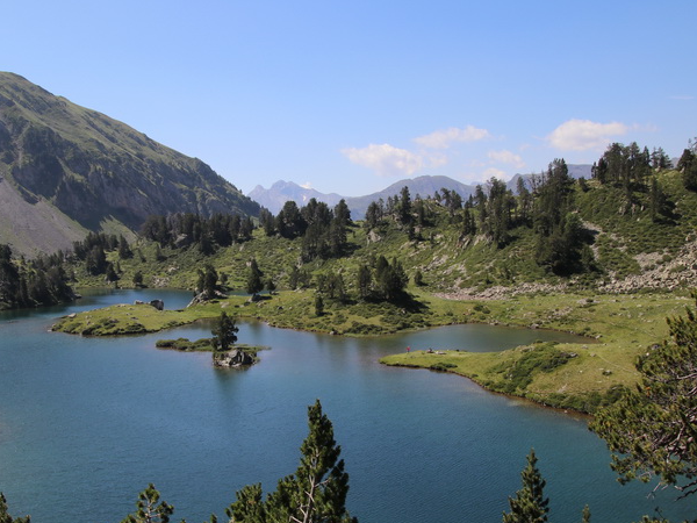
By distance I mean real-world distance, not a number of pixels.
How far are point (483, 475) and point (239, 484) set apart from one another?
23.5 meters

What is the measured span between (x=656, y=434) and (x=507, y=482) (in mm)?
33821

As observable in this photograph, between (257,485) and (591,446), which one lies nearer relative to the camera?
(257,485)

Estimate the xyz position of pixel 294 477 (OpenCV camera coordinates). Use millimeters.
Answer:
(-3059, 12137, 29683)

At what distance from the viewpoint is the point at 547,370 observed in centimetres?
8068

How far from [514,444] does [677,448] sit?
43416 mm

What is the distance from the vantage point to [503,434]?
63500mm

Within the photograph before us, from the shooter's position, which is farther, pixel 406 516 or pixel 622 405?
pixel 406 516

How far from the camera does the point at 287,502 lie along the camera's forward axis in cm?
2777

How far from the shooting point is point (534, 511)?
29676 mm

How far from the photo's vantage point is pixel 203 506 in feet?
151

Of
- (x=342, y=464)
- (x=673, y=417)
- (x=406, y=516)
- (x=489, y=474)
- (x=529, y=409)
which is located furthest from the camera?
(x=529, y=409)

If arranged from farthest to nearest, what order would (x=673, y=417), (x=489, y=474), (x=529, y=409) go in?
(x=529, y=409) → (x=489, y=474) → (x=673, y=417)

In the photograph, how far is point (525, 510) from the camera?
1170 inches

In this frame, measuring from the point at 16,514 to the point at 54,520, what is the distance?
13.8ft

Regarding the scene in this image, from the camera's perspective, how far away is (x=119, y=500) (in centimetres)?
4716

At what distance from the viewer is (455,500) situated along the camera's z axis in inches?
1856

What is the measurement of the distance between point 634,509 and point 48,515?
4955 cm

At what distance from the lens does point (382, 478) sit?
51505mm

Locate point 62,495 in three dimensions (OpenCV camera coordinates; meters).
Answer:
(-26.87, 21.98, 48.01)

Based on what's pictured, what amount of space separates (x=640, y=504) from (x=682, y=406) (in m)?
32.6

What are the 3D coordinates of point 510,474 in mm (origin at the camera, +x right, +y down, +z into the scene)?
(15541, 20655, 52392)
